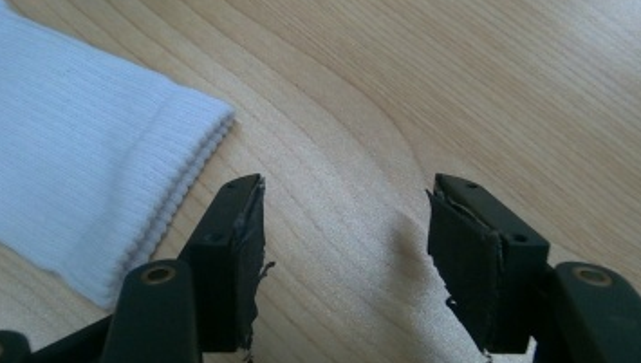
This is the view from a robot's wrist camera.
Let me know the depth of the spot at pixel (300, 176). It's about 130 mm away.
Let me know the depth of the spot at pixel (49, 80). It's about 136 mm away.
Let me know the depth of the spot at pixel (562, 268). It's about 67 mm away.
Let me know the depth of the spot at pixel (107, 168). It's about 126 mm away.
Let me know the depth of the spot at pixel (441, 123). It's about 137 mm away.
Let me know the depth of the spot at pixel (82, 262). It's about 118 mm away.
